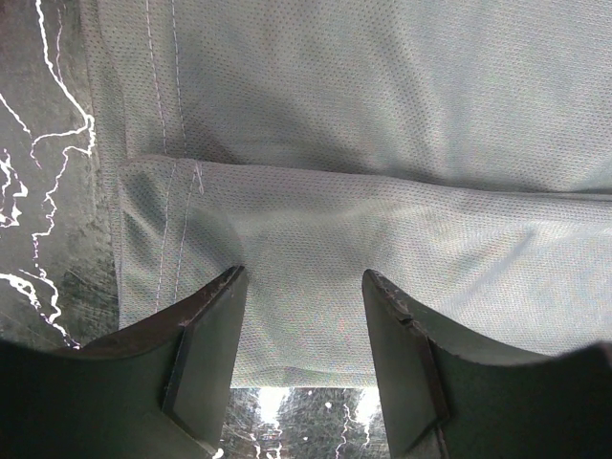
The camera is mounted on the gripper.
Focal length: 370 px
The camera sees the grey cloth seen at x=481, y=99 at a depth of thirteen centimetres.
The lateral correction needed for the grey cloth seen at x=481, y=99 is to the right.
